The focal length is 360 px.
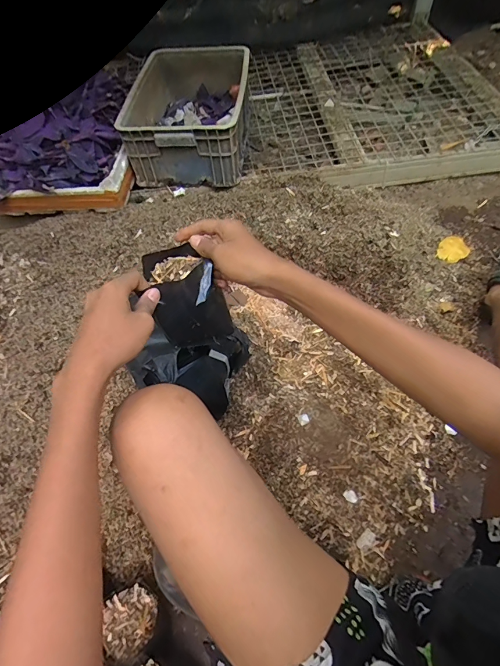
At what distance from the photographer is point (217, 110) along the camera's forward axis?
1.287 meters

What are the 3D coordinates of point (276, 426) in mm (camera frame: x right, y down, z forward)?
(48, 169, 644)

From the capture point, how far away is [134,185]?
1132 mm

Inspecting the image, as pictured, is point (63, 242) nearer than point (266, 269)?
No

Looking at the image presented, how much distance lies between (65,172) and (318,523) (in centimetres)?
110.6

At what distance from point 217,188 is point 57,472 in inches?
40.35

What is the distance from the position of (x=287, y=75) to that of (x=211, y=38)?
45.6cm

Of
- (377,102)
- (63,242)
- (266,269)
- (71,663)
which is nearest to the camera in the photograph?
(71,663)

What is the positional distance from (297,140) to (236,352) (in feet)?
3.600

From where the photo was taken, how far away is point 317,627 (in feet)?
0.996

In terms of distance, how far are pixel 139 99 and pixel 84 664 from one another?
4.075 ft

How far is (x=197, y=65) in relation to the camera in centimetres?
126.2

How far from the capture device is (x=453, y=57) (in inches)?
69.01

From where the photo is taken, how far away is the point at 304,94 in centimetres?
155.1

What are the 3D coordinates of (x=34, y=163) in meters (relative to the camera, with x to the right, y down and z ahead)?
(-0.609, -0.479, 1.013)

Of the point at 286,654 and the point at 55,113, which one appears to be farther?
the point at 55,113

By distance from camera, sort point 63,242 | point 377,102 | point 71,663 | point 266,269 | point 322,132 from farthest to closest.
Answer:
point 377,102, point 322,132, point 63,242, point 266,269, point 71,663

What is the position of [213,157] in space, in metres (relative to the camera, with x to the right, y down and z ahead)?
(-0.107, -0.510, 1.039)

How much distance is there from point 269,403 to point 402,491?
0.973ft

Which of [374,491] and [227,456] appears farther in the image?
[374,491]

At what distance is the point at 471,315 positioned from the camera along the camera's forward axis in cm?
90.0

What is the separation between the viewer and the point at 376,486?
0.662m

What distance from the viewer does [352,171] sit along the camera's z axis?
1.170 metres
